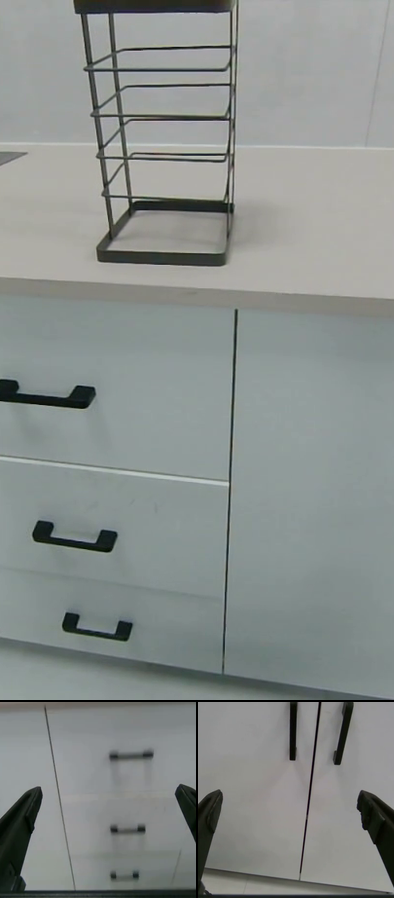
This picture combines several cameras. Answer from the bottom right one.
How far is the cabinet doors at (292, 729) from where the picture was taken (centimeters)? Around 28.8 cm.
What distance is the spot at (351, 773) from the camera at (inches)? That's 13.7 in.
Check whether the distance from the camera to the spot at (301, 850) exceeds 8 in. Yes
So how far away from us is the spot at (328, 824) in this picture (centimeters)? I'd estimate 43.3 cm.
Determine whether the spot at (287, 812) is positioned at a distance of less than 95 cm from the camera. Yes
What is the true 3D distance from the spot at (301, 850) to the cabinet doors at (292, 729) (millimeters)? Roughly 334 mm.
